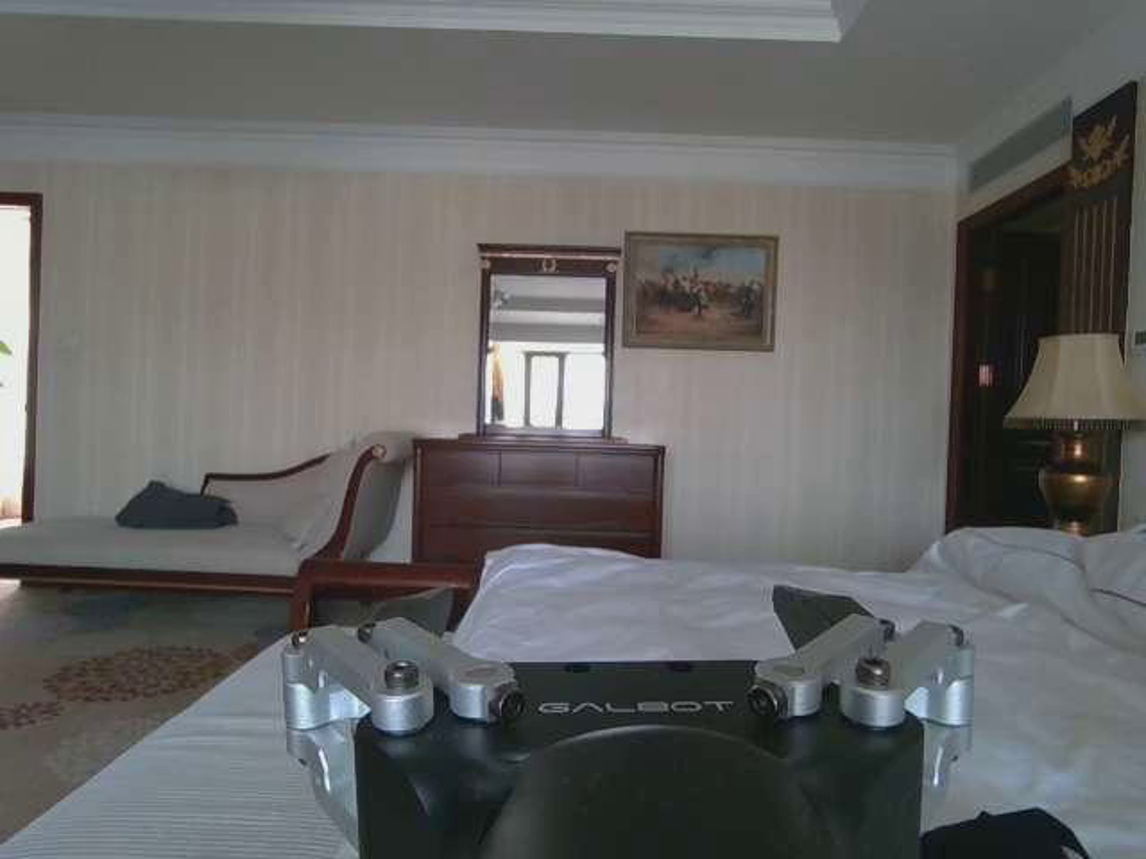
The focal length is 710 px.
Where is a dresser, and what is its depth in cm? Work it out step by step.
Position in the image: (487, 493)
Edge pixels: (415, 499), (662, 503)
Size in pixels = √((662 − 415)² + (503 − 499)²) = 247 px
True size ≈ 114.2 cm
Distance = focal length × true size ÷ size in pixels = 710 × 114.2 ÷ 247 = 328.3 cm
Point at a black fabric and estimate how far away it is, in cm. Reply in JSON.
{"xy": [156, 505], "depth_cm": 337.8}
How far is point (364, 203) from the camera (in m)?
3.73
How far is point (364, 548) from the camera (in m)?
3.27
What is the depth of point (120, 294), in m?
3.73
